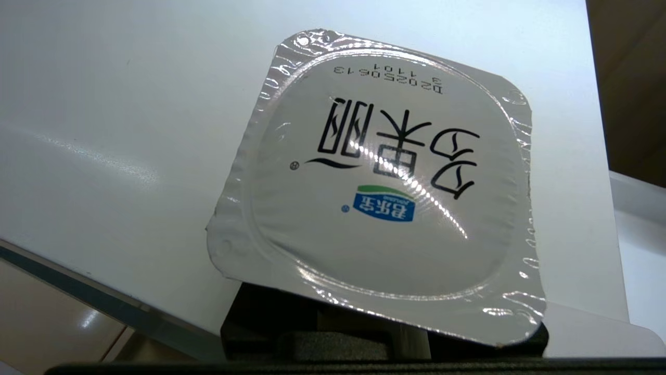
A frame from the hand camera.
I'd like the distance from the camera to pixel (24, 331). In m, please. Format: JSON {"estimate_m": 0.514}
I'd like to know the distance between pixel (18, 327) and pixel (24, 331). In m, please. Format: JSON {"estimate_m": 0.014}
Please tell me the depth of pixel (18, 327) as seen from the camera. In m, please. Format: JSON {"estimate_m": 0.518}
